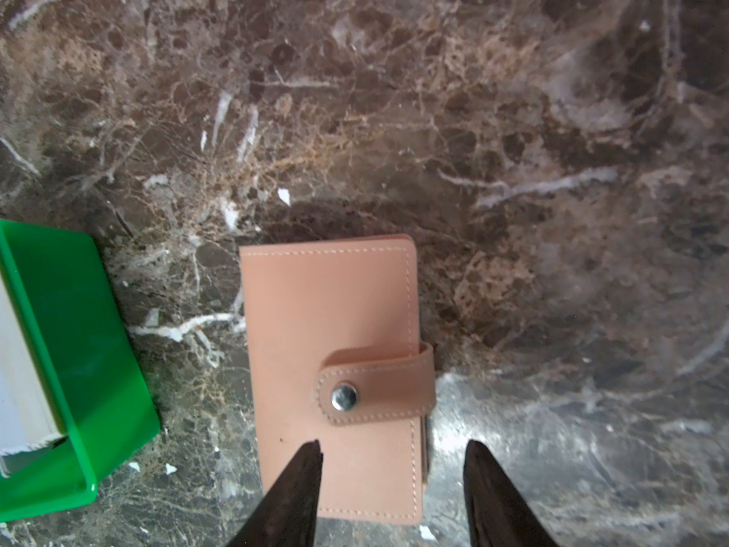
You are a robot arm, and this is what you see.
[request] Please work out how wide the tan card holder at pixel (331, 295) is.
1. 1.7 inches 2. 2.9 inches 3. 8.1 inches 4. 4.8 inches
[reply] 2. 2.9 inches
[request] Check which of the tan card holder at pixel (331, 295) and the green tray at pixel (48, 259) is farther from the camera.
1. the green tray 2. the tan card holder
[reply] 1. the green tray
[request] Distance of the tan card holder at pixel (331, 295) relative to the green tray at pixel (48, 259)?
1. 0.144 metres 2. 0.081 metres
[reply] 1. 0.144 metres
